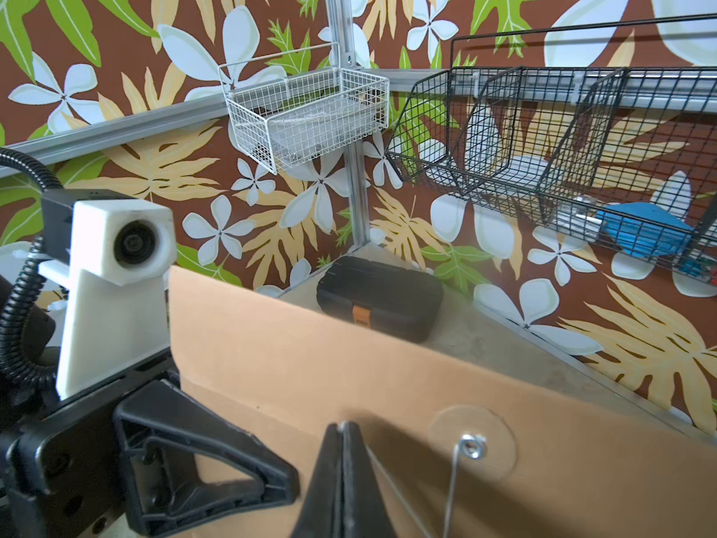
Work out how far point (268,280) is from the camera's viewpoint. Answer: About 773 millimetres.
Please tell me the depth of point (447,259) as seen from the camera. Answer: About 708 millimetres.
please estimate depth for point (672,309) Answer: About 426 millimetres.
How far back from the lens is point (623,151)? Answer: About 389 millimetres.
Does point (34,223) sit beyond the 200 millimetres mark from the camera? Return a boolean. Answer: True
Depth reading at point (327,407)? Answer: About 103 millimetres.
What's the depth of point (80,266) in this frame? Answer: About 117 millimetres.
